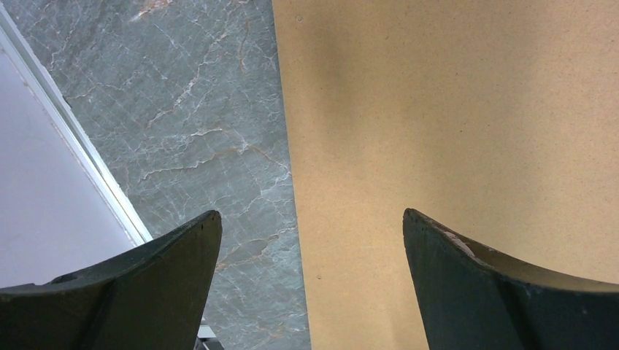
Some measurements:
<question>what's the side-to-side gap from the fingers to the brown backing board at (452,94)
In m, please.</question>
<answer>Right by 0.082 metres</answer>
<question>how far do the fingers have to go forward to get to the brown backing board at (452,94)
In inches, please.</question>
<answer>2.8 inches</answer>
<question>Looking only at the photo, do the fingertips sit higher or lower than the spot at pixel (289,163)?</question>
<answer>Lower</answer>
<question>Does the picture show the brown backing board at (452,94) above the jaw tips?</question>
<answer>Yes</answer>
